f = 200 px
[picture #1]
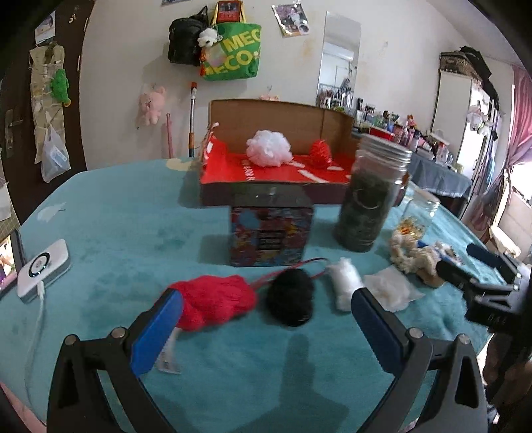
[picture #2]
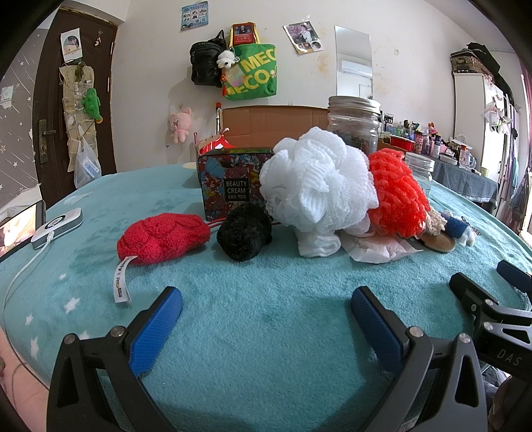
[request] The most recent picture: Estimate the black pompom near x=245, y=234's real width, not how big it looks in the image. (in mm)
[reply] To fit around the black pompom near x=245, y=234, the fingers should spread 41 millimeters.
